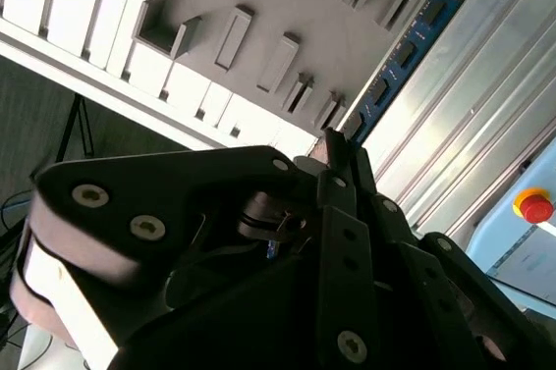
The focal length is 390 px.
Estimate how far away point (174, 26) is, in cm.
35.1
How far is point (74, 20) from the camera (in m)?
0.356
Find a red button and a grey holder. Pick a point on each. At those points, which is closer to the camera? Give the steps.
Red button: at (537, 209), depth: about 38.5 cm
Grey holder: at (151, 32), depth: about 33.7 cm
Depths: 33.7 < 38.5
Closer: grey holder
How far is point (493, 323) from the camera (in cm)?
10.5
